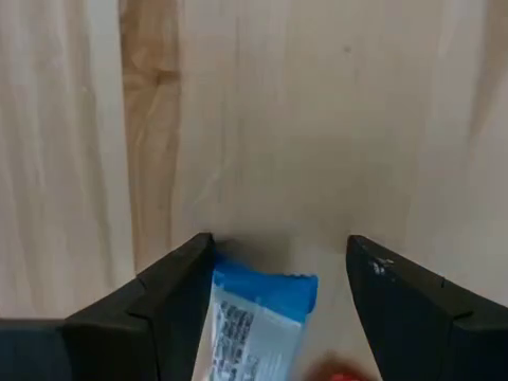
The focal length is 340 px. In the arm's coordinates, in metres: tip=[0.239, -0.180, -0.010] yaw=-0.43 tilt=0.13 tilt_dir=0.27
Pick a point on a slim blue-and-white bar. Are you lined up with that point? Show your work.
Slim blue-and-white bar: at (255, 323)
Going straight down, the gripper lands at: (282, 249)
Gap right in the image: about -0.011 m
Gap up in the image: about -0.015 m
Image right, in the arm's axes = (cos(yaw), sin(yaw)) = (cos(-0.43), sin(-0.43)) = (0.909, -0.417)
Image up, in the arm's axes = (-sin(yaw), cos(yaw)) = (0.417, 0.909)
Move = gap right * image right + gap up * image up = -0.011 * (0.909, -0.417) + (-0.015) * (0.417, 0.909) = (-0.016, -0.009) m
Goal = tip + move = (0.239, -0.180) + (-0.016, -0.009) = (0.223, -0.189) m
Distance to move = sqrt((-0.016)^2 + (-0.009)^2) = 0.018 m
Lined up (within 0.02 m)? 0.018 < 0.02, so yes
